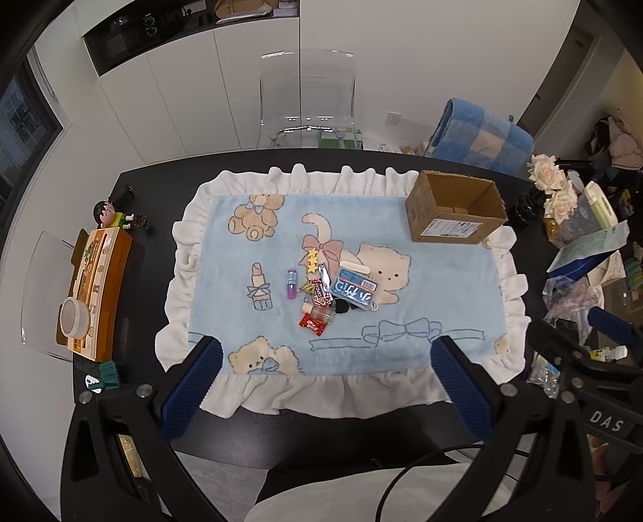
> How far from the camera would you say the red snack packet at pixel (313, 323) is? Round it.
About 0.41 m.
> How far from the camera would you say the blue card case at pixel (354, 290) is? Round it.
About 0.41 m.
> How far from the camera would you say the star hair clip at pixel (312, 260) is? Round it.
About 0.46 m.
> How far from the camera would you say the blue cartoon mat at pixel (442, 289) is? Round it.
About 0.45 m.
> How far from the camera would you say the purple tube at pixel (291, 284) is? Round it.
About 0.44 m.
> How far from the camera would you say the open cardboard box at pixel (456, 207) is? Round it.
About 0.52 m.
